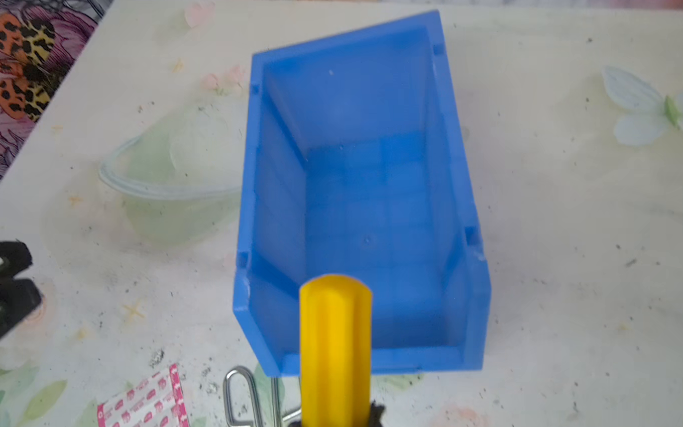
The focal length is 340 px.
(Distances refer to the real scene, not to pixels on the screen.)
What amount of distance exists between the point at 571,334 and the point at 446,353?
4.54 inches

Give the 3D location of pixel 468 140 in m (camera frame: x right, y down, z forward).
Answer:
(0.126, -0.066, 0.344)

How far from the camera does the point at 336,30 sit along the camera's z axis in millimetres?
444

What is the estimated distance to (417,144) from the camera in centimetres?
35.3

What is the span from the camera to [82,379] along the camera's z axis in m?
0.330

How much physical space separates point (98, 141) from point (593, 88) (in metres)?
0.585

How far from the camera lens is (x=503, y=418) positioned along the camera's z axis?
246 mm

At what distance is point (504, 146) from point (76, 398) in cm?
48.4

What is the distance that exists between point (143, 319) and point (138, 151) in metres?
0.209

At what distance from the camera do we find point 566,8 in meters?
0.382

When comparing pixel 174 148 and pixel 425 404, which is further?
pixel 174 148

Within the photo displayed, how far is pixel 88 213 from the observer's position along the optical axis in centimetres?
41.6

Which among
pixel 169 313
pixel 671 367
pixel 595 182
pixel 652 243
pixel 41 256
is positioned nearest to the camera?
pixel 671 367

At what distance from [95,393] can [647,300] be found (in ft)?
1.631

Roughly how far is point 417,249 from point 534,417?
0.149m

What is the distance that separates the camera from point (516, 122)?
0.341 m

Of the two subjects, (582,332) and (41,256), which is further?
(41,256)

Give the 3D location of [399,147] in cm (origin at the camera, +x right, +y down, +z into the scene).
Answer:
(5.9, -6.2, 35.6)

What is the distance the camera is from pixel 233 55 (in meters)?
0.470

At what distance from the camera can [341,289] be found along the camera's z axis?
3.18 inches

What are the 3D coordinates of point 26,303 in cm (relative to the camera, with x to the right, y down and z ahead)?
(-15.8, 4.2, 16.4)

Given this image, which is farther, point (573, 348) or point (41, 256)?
point (41, 256)

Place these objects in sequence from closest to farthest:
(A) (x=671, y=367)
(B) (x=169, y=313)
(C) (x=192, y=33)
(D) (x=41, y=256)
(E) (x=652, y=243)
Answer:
(A) (x=671, y=367) → (E) (x=652, y=243) → (B) (x=169, y=313) → (D) (x=41, y=256) → (C) (x=192, y=33)
